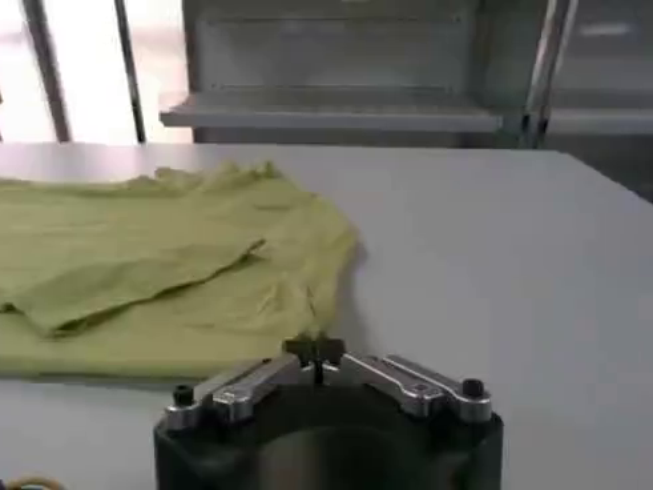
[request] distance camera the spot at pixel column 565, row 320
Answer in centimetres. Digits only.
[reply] 29.3
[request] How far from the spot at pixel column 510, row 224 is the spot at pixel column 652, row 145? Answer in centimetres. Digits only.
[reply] 140.8
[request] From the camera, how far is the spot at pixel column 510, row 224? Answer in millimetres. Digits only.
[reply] 424
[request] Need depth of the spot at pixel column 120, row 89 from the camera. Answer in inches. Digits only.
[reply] 69.0
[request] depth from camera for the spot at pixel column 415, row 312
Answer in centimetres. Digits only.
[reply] 29.7
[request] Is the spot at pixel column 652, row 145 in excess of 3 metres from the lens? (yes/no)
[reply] No
